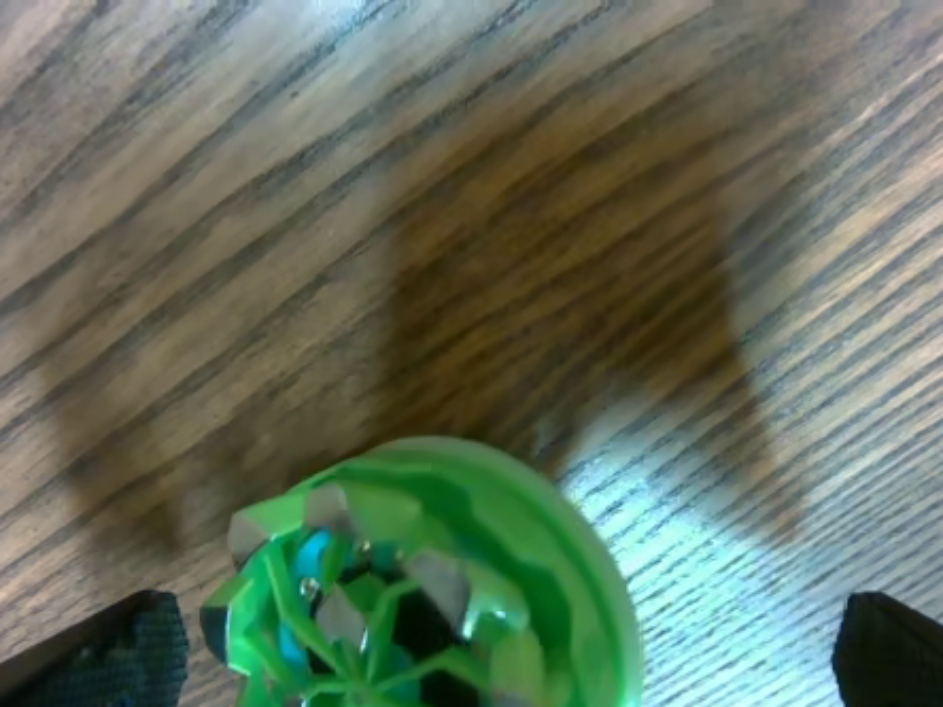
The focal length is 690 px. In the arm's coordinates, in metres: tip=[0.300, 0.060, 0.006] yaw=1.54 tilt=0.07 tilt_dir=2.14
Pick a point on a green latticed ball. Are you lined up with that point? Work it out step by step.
Green latticed ball: at (434, 606)
Going straight down, the gripper lands at: (492, 559)
Error right in the image ≈ -0.008 m
Error up in the image ≈ 0.018 m (measured parallel to the ground, though from here the point appears below the landing spot)
Image right, in the arm's axes = (cos(yaw), sin(yaw)) = (cos(1.54), sin(1.54)) = (0.031, 1.000)
Image up, in the arm's axes = (-sin(yaw), cos(yaw)) = (-1.000, 0.031)
Move = error right × image right + error up × image up = -0.008 × (0.031, 1.000) + 0.018 × (-1.000, 0.031) = (-0.018, -0.007) m
New position = tip + move = (0.300, 0.060) + (-0.018, -0.007) = (0.282, 0.053) m
Length of the move = √((-0.018)² + (-0.007)²) = 0.019 m
Lined up (within 0.02 m)? 0.019 < 0.02, so yes
